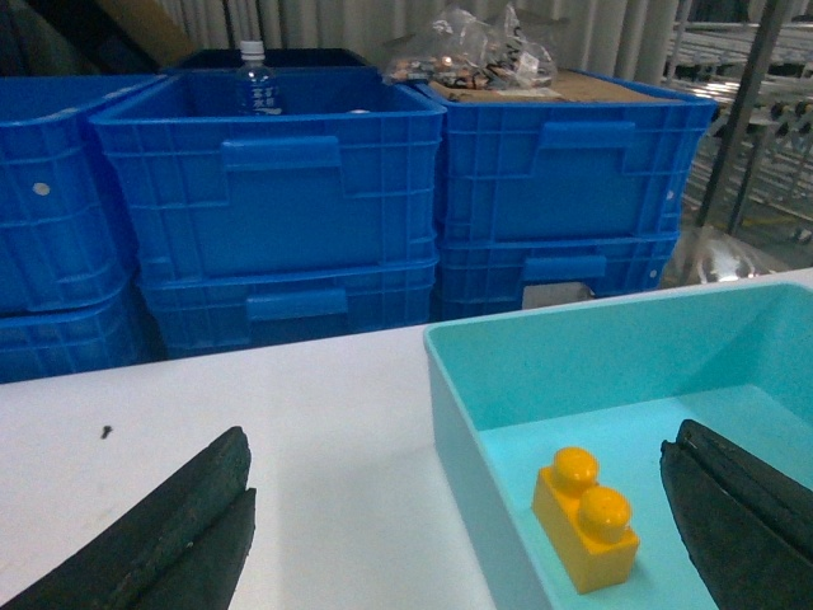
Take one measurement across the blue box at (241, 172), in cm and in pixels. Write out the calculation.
Actual size ~ 29.3 cm
Opposite edges: (121, 182), (435, 156)
Apparent size = sqrt((435 - 121)**2 + (182 - 156)**2) = 315 px
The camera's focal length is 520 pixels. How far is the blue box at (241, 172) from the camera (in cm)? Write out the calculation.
Depth = focal length * actual size / apparent size = 520 * 29.3 / 315 = 48.4 cm
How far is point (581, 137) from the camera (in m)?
0.553
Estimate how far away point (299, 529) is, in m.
0.336
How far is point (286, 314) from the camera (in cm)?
54.4
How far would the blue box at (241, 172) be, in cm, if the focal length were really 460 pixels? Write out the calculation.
Depth = focal length * actual size / apparent size = 460 * 29.3 / 315 = 42.8 cm
